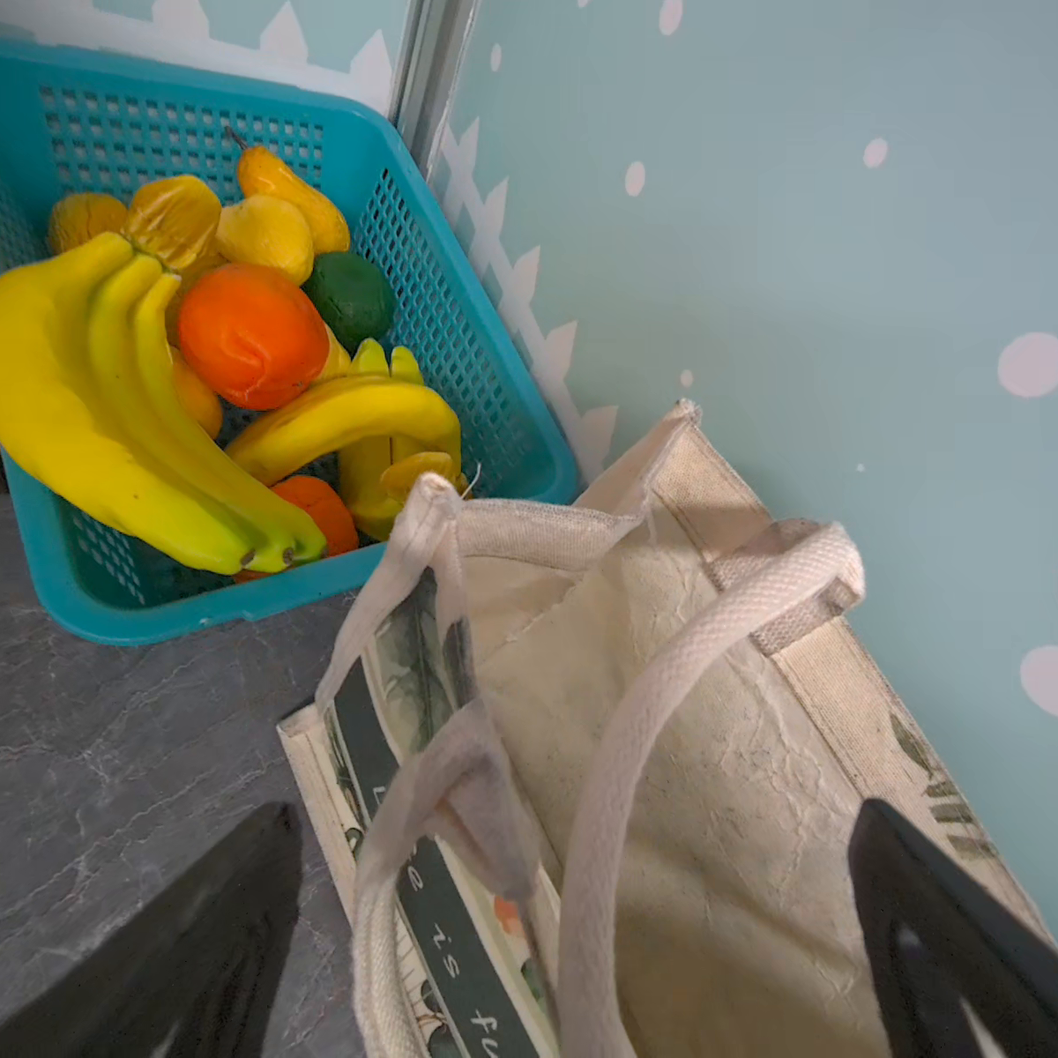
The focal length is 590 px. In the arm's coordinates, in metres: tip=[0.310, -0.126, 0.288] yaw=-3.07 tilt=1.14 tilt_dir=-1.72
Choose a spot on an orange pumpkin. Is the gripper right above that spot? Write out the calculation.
Orange pumpkin: at (249, 328)
Going straight down, the gripper lands at: (325, 928)
Offset right in the image ~ -0.108 m
Offset up in the image ~ 0.244 m
Image right, in the arm's axes = (cos(yaw), sin(yaw)) = (cos(-3.07), sin(-3.07)) = (-0.997, -0.072)
Image up, in the arm's axes = (-sin(yaw), cos(yaw)) = (0.072, -0.997)
Move = offset right * image right + offset up * image up = -0.108 * (-0.997, -0.072) + 0.244 * (0.072, -0.997) = (0.125, -0.235) m
Target = tip + move = (0.310, -0.126) + (0.125, -0.235) = (0.435, -0.361) m
Distance to move = sqrt(0.125**2 + (-0.235)**2) = 0.266 m
Lined up (within 0.02 m)? 0.266 >= 0.02, so no
